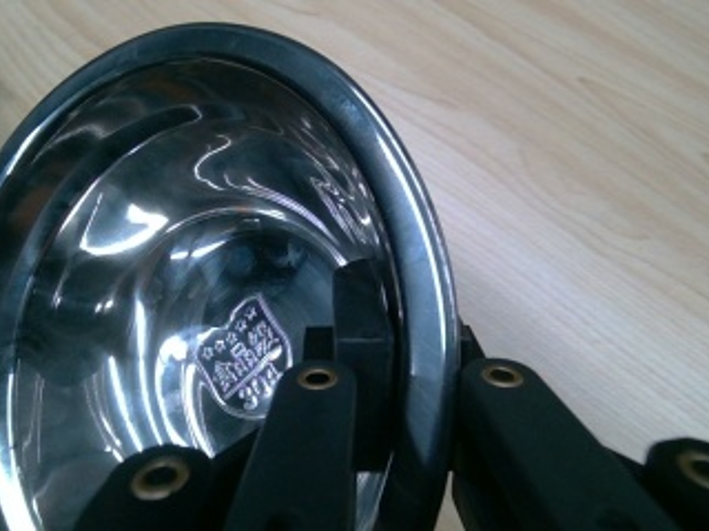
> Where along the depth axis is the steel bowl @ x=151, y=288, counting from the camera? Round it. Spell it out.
Seventeen centimetres
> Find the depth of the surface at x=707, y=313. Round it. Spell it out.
Twenty-two centimetres
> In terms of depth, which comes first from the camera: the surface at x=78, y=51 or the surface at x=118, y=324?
The surface at x=118, y=324
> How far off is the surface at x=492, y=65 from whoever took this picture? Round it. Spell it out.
Twenty-eight centimetres
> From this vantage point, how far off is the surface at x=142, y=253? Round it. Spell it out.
Seventeen centimetres
